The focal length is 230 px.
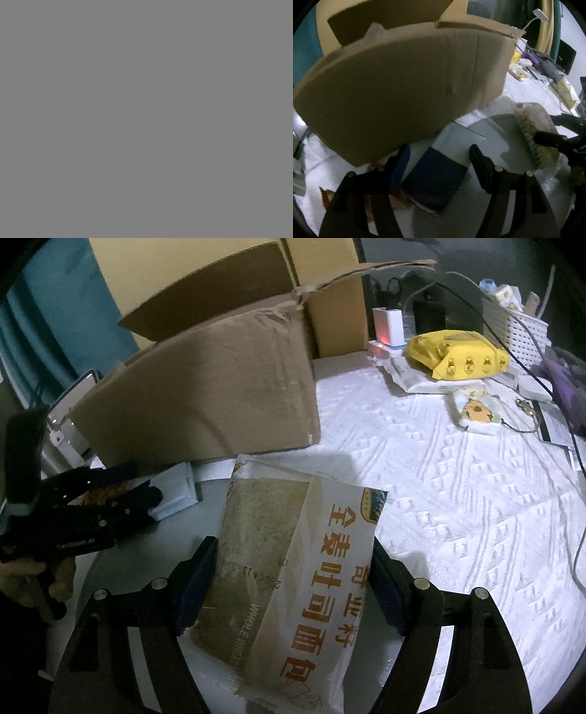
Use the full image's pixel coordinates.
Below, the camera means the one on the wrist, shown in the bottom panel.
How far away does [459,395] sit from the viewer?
0.175m

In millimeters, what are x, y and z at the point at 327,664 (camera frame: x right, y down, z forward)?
(16, 81, 71)

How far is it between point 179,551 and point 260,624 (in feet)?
0.349

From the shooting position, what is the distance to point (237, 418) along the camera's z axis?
154mm

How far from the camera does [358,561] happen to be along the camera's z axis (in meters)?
0.089

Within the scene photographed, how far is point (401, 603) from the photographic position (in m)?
0.064

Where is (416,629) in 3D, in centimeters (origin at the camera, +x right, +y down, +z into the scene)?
(3.8, 4.6, 4.8)

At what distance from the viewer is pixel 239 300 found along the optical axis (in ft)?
0.839

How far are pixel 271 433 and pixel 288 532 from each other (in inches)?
3.27

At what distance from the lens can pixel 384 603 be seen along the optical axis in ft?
0.253

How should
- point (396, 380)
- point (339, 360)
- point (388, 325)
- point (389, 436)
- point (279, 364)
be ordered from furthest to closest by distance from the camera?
point (339, 360), point (388, 325), point (396, 380), point (389, 436), point (279, 364)

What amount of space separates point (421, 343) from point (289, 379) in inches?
7.42

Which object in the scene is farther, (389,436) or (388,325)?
(388,325)

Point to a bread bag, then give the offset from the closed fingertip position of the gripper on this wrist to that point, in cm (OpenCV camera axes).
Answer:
(289, 567), offset (-0.1, 0.3, -3.6)

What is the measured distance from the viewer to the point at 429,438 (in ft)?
0.553

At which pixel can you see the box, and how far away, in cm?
(204,392), 14.2 cm

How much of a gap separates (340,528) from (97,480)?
0.770 feet

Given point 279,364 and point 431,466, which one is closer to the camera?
point 279,364

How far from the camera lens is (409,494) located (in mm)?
142
